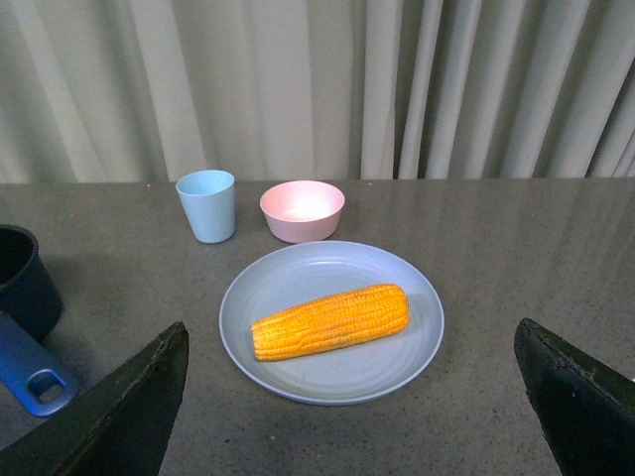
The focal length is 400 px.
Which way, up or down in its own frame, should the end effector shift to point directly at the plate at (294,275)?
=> down
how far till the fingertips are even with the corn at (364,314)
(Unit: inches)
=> 8.3
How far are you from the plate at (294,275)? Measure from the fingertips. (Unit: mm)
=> 377
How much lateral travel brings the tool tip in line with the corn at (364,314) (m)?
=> right 0.035
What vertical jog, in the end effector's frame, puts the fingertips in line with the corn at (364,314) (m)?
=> down 0.174
